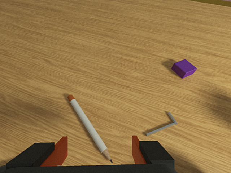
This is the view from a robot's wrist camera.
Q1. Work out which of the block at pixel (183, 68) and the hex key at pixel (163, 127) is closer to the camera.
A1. The hex key

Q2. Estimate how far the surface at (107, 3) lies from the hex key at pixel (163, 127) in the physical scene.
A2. 52.9 centimeters

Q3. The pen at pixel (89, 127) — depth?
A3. 19.8 centimeters

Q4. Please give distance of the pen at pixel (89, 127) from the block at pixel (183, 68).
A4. 23.0 centimeters

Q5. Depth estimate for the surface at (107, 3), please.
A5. 52.1 centimeters

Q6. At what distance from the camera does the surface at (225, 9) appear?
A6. 52.5 centimeters

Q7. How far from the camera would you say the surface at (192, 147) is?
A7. 19.4 centimeters

